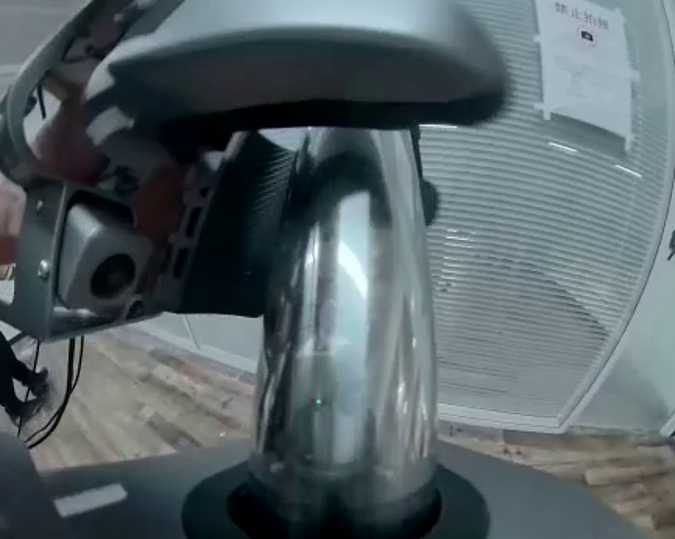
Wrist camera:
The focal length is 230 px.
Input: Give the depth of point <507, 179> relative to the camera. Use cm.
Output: Roughly 60.5 cm
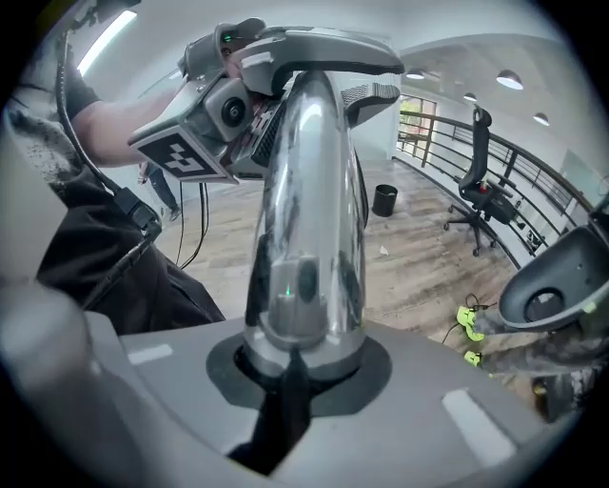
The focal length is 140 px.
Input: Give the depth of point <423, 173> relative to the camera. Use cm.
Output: Roughly 183.8 cm
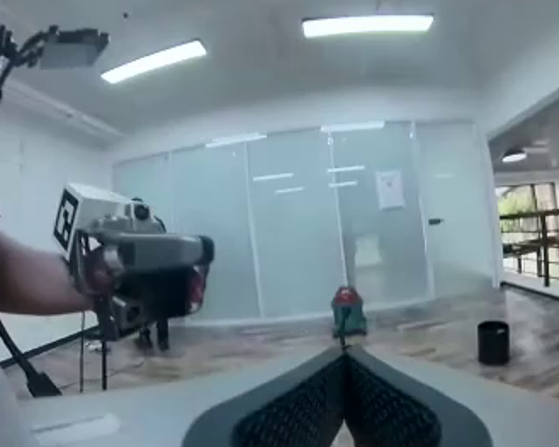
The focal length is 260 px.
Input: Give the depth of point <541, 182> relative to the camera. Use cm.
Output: Roughly 380.5 cm
